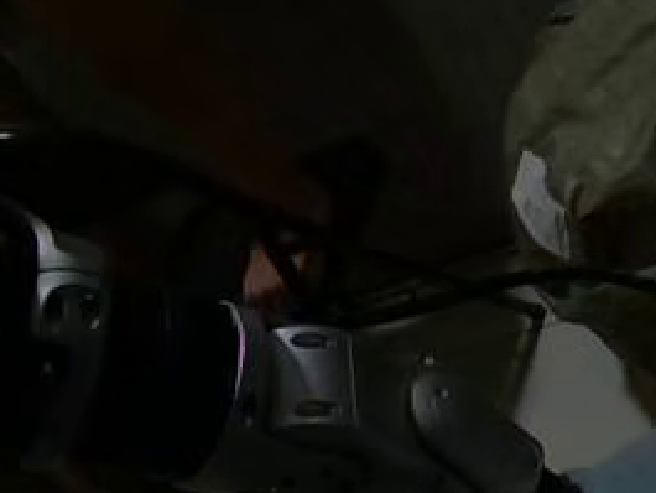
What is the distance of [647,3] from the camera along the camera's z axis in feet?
3.056

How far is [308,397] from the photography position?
31.5 centimetres

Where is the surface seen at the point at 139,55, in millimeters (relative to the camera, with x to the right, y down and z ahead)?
(-181, -184, 1022)

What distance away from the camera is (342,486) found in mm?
330

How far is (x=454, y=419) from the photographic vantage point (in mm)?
336

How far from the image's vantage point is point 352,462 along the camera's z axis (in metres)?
0.324

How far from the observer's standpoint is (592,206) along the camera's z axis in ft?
2.979

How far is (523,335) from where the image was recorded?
4.597ft

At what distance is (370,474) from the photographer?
32.8 centimetres

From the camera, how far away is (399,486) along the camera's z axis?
1.084 feet
